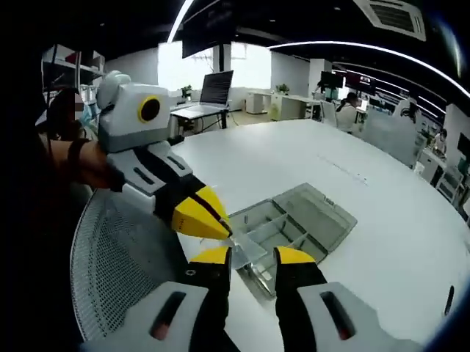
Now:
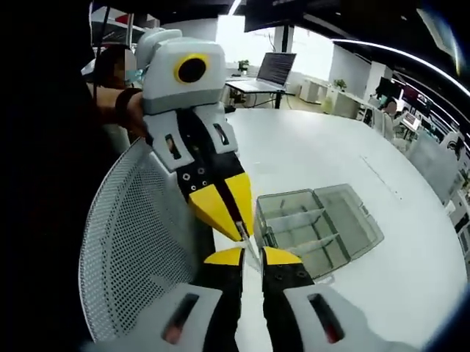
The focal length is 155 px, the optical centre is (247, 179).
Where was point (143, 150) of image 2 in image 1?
[105, 197]
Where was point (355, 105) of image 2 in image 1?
[301, 105]
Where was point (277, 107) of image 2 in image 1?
[224, 126]
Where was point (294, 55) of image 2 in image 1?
[232, 72]
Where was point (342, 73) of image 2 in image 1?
[283, 78]
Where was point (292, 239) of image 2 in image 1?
[265, 250]
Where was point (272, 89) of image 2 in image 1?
[216, 110]
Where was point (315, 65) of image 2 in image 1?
[255, 76]
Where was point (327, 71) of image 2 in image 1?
[268, 79]
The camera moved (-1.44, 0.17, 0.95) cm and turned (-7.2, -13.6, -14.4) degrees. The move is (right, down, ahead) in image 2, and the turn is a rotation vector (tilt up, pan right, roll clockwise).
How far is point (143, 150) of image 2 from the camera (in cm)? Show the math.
Match in image 1: (105, 197)
Lens distortion: too large to triangulate
Depth by eye ≈ 19.6 cm
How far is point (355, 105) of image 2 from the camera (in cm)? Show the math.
Match in image 1: (301, 105)
Lens distortion: too large to triangulate
Depth by eye ≈ 304.3 cm
